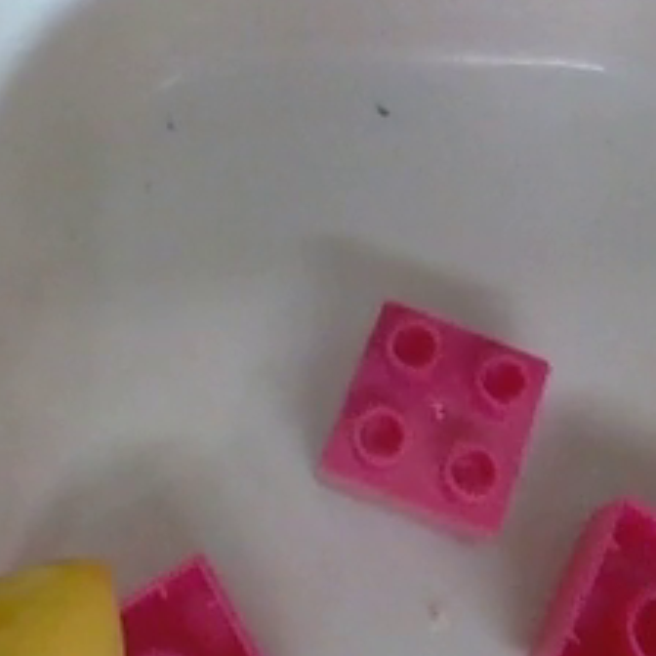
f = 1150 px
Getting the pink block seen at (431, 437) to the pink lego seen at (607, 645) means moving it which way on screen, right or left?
Right.
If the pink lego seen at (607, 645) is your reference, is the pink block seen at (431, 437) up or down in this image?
Up.
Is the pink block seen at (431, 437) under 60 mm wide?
Yes.
